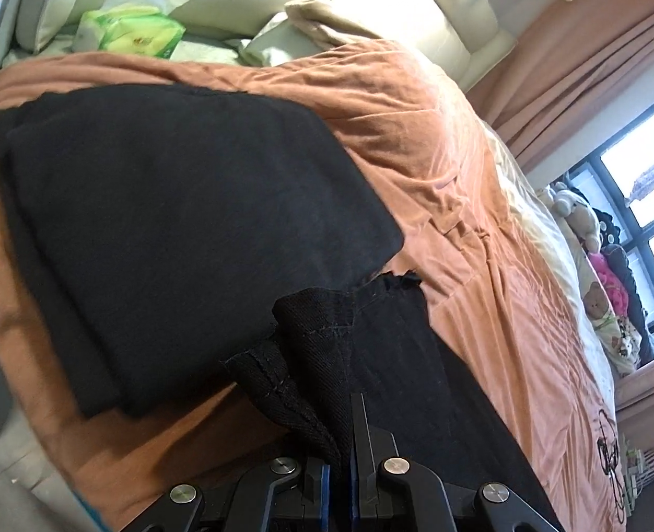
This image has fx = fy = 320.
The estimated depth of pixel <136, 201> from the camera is 0.136 m.
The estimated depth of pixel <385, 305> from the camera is 0.262 m.
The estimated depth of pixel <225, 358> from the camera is 0.122 m.
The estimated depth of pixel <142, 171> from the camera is 0.151 m.
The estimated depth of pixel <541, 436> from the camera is 0.351 m.
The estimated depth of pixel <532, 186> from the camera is 1.316 m.
